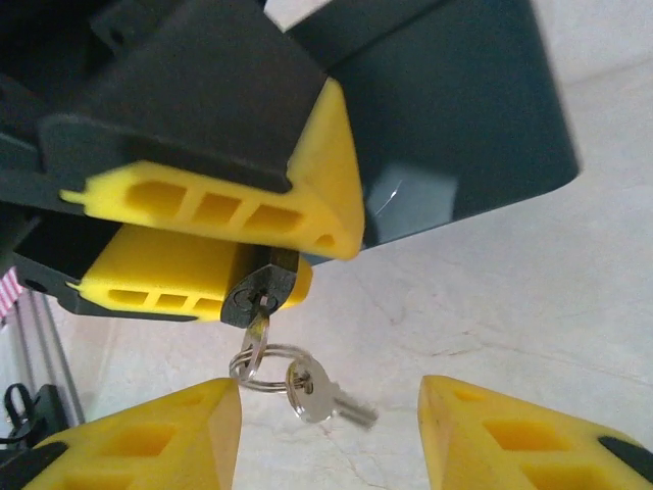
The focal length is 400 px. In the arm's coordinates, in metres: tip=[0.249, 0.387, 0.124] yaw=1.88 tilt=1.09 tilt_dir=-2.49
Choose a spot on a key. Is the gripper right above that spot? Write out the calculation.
Key: at (255, 332)
Going straight down, the gripper lands at: (467, 435)
Gap right in the picture ≈ -0.018 m
Gap up in the picture ≈ 0.017 m
Picture right, in the arm's axes = (cos(yaw), sin(yaw)) = (cos(1.88), sin(1.88)) = (-0.304, 0.953)
Picture up, in the arm's axes = (-sin(yaw), cos(yaw)) = (-0.953, -0.304)
Move = gap right × picture right + gap up × picture up = -0.018 × (-0.304, 0.953) + 0.017 × (-0.953, -0.304) = (-0.011, -0.022) m
Target = tip + move = (0.249, 0.387) + (-0.011, -0.022) = (0.238, 0.365) m
Distance to move = √((-0.011)² + (-0.022)²) = 0.025 m
Lined up (within 0.02 m)? 0.025 ≥ 0.02, so no
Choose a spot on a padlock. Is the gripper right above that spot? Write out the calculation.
Padlock: at (260, 293)
Going straight down, the gripper lands at: (467, 435)
Gap right in the picture ≈ -0.011 m
Gap up in the picture ≈ 0.024 m
Picture right, in the arm's axes = (cos(yaw), sin(yaw)) = (cos(1.88), sin(1.88)) = (-0.304, 0.953)
Picture up, in the arm's axes = (-sin(yaw), cos(yaw)) = (-0.953, -0.304)
Move = gap right × picture right + gap up × picture up = -0.011 × (-0.304, 0.953) + 0.024 × (-0.953, -0.304) = (-0.020, -0.018) m
Target = tip + move = (0.249, 0.387) + (-0.020, -0.018) = (0.229, 0.369) m
Distance to move = √((-0.020)² + (-0.018)²) = 0.027 m
Lined up (within 0.02 m)? 0.027 ≥ 0.02, so no
